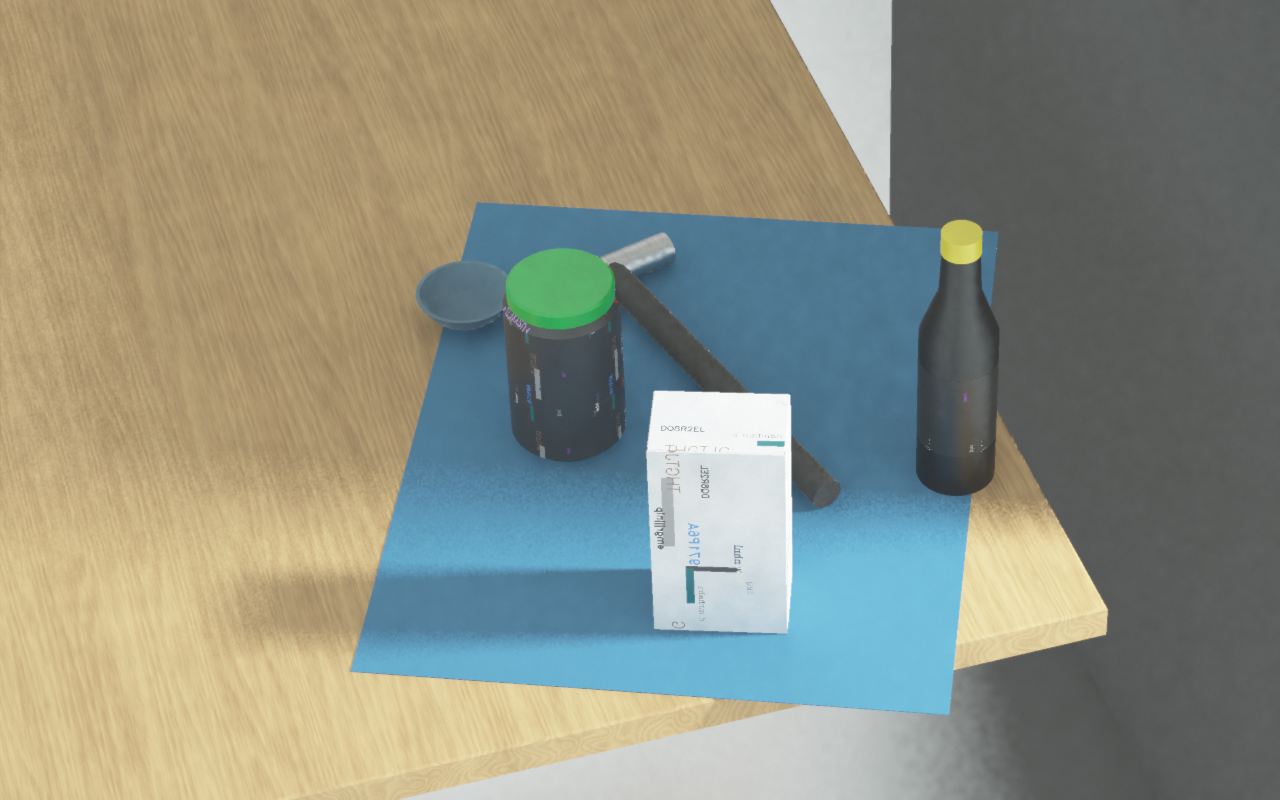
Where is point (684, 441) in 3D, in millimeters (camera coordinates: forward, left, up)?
(2677, -31, -29)

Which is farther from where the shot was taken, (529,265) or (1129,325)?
(1129,325)

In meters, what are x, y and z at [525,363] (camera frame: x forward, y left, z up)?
(2.869, 0.086, 0.027)

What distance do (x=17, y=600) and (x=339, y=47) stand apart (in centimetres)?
72.0

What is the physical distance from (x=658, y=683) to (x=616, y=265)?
0.450m

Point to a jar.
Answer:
(564,355)

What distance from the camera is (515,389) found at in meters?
2.901

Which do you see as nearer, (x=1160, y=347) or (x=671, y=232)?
(x=671, y=232)

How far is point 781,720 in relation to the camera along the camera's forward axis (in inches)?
151.89

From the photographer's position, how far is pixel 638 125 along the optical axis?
10.667ft

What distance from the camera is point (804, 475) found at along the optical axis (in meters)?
2.875

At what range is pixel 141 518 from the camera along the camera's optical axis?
2.898m

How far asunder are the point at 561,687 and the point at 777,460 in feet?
0.783

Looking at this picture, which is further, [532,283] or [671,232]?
[671,232]

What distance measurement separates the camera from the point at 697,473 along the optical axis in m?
2.682

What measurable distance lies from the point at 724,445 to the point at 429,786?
32.2 cm

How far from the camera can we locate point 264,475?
2.931m

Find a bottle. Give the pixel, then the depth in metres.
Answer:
(957, 372), 2.804 metres

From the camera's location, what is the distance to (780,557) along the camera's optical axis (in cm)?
272.9
